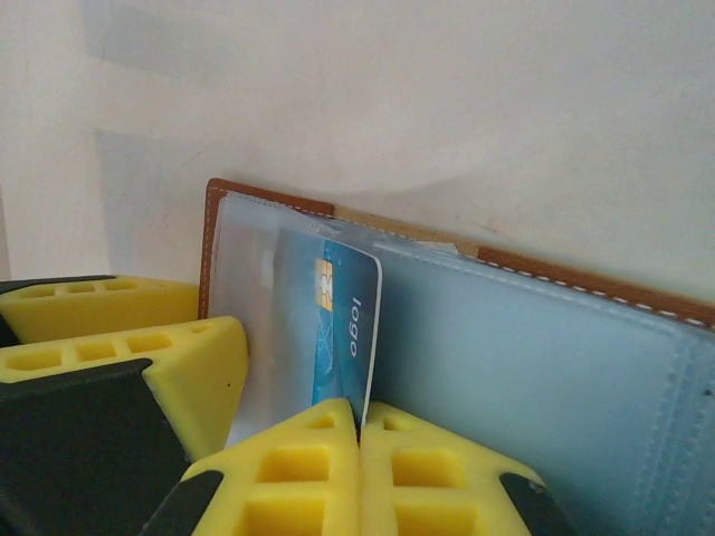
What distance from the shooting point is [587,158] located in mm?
71

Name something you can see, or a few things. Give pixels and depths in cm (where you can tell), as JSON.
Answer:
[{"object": "blue chip-bearing credit card", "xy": [345, 335], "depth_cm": 9.3}, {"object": "clear plastic sleeve", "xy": [251, 323]}]

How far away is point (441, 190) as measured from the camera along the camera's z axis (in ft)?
0.30

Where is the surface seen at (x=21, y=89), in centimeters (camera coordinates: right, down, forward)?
(-29.1, -15.5, 37.9)

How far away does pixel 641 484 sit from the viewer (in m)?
0.06

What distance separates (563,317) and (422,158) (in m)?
0.04

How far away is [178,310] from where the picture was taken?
157 mm

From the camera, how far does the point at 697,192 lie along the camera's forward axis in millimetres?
62

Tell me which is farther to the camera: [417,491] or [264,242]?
[264,242]

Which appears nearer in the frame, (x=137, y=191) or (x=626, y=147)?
(x=626, y=147)

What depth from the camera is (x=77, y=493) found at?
0.09 m

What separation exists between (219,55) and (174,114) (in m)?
0.04

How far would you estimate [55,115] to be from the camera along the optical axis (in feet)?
1.00

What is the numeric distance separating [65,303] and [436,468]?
0.412ft

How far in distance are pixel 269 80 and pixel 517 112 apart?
79mm

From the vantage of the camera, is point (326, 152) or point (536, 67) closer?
point (536, 67)

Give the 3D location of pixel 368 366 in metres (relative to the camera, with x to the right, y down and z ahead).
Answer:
(0.002, 0.019, 0.084)

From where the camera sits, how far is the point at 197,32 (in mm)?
157
